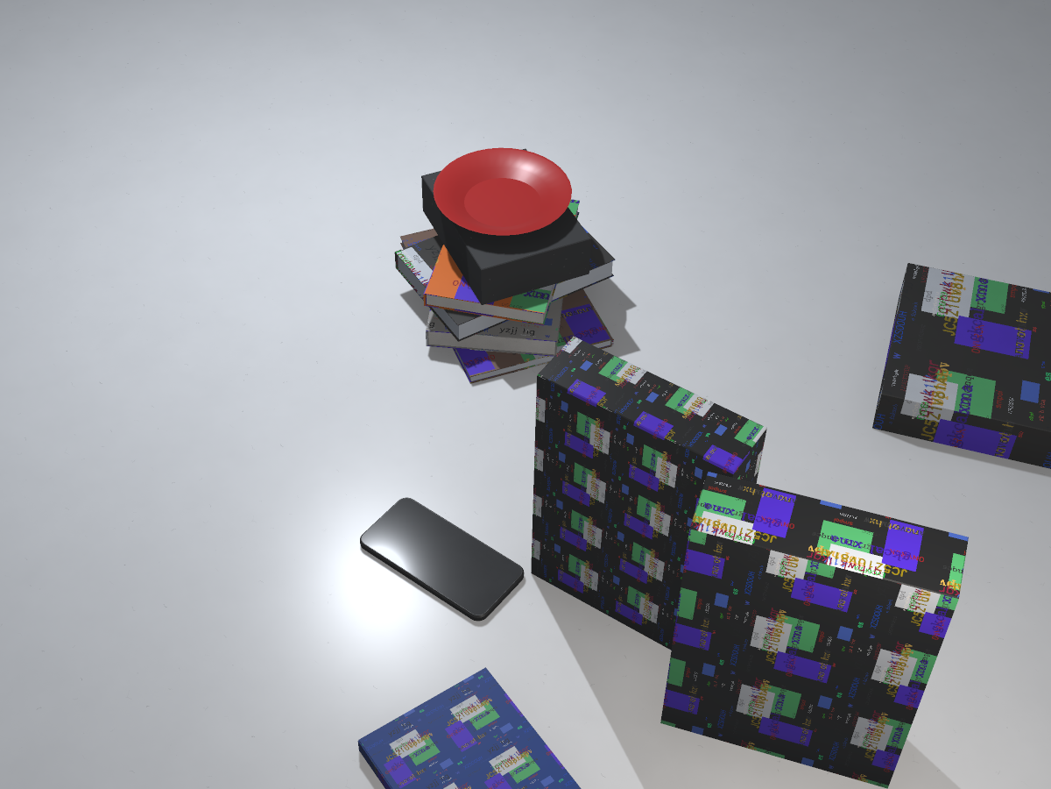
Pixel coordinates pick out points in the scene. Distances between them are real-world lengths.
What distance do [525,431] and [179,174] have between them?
0.581 m

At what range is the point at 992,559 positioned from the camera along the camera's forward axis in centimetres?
142.9

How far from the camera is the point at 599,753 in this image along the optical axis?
1280 mm

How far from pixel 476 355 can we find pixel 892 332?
439 mm

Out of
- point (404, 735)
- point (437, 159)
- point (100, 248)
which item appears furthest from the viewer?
point (437, 159)

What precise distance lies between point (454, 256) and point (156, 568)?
1.459 ft

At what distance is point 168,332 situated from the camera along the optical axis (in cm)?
162.2

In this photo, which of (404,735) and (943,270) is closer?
(404,735)

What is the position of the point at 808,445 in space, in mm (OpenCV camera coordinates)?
(285, 52, 1524)

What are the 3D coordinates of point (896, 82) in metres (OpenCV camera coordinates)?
(0.480, -0.403, 1.961)

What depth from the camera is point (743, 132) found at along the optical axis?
188.2 centimetres

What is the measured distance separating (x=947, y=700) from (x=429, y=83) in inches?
40.72

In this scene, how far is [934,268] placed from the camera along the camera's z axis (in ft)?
5.363

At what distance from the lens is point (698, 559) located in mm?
1129

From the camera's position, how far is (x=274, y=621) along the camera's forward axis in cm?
136.7

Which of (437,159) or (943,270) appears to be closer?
(943,270)

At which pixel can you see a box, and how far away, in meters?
[625,482], 1.238 meters

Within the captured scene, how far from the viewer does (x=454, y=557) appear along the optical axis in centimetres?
141.0
